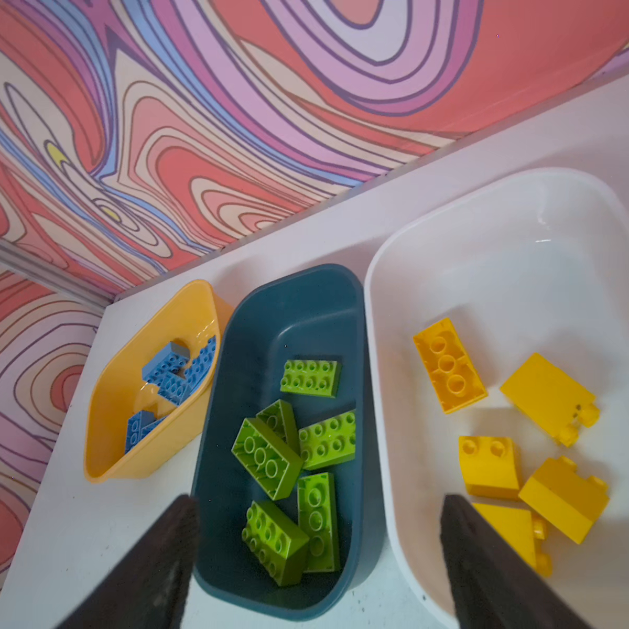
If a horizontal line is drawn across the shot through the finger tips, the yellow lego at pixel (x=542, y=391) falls above it.
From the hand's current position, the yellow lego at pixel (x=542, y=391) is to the right.
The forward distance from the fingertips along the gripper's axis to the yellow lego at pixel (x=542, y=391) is 107 mm.
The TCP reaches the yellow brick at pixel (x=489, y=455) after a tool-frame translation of 110 mm to the right, 82 mm down and 93 mm forward.
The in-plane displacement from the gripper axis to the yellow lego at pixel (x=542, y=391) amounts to 140 mm to the right and 48 mm down.
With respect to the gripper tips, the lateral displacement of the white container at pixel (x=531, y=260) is 174 mm to the right.
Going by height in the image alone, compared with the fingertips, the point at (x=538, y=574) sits lower.
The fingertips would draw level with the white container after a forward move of 201 mm.
